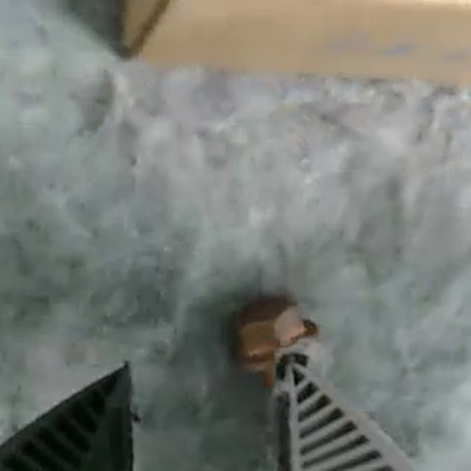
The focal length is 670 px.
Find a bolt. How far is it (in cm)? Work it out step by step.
Location: (274, 331)
Endpoints: (242, 366), (294, 305)
Apparent size = sqrt((294 - 242)^2 + (366 - 305)^2) = 80 px
Physical size ≈ 1.8 cm
Distance from the camera = focal length * physical size / apparent size = 670 * 1.8 / 80 = 15.1 cm
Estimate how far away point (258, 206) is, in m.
0.149
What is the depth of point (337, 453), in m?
0.097
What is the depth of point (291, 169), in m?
0.149
